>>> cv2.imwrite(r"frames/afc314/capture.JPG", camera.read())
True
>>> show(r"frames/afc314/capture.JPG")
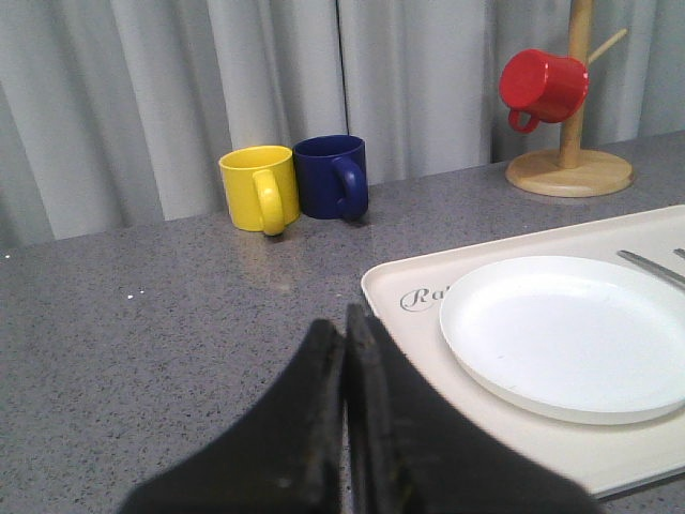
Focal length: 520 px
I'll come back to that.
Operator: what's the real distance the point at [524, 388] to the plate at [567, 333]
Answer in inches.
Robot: 2.8 inches
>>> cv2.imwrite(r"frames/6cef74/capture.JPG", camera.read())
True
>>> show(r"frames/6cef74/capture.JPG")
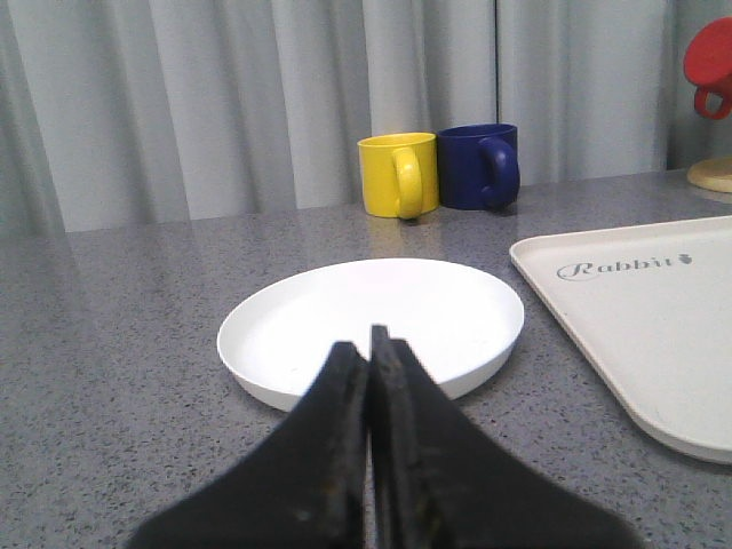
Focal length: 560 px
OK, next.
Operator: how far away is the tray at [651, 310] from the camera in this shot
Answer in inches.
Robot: 13.7 inches
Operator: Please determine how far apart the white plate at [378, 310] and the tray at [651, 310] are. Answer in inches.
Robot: 6.9 inches
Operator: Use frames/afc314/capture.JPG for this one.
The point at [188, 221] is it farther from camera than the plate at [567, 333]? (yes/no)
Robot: yes
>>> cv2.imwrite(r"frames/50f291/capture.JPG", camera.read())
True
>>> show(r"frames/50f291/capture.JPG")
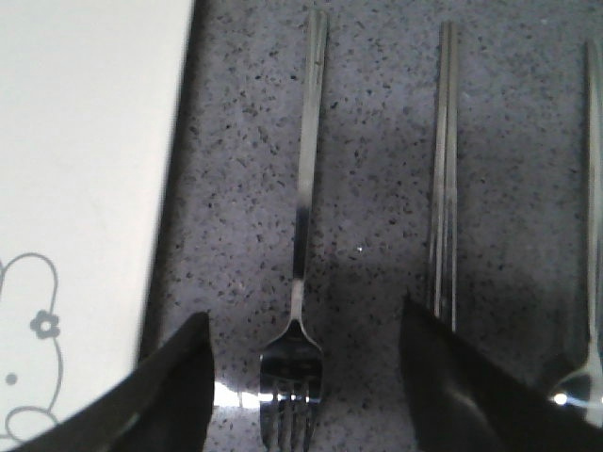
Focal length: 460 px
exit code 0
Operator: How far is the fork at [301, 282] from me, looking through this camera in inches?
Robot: 7.5 inches
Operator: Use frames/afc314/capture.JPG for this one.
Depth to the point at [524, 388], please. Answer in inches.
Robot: 14.0 inches
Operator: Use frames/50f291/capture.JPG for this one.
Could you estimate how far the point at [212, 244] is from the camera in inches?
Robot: 7.6 inches
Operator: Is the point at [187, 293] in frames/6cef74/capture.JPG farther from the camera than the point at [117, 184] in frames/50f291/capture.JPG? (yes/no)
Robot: yes
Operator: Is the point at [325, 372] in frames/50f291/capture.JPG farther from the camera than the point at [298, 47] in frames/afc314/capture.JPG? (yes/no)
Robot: no
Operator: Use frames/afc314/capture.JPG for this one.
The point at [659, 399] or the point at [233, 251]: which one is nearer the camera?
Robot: the point at [659, 399]
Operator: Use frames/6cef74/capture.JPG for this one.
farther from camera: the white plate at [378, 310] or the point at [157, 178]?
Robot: the point at [157, 178]
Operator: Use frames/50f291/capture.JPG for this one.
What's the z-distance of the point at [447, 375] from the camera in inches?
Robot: 3.3 inches
